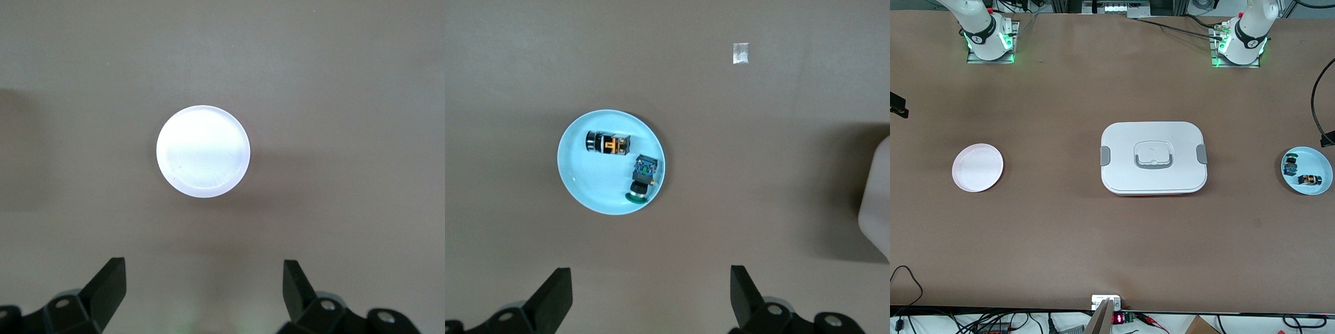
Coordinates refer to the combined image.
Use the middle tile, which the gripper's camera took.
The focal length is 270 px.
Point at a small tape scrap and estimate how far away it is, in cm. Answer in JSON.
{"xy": [741, 53], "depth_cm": 40.9}
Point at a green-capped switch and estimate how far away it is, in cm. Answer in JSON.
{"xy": [643, 177], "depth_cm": 44.6}
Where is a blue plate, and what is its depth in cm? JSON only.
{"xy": [584, 184], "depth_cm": 48.4}
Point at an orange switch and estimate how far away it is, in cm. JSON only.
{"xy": [606, 143], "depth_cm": 42.7}
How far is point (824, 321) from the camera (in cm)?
9.5
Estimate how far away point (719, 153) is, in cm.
45.7
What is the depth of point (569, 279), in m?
0.15
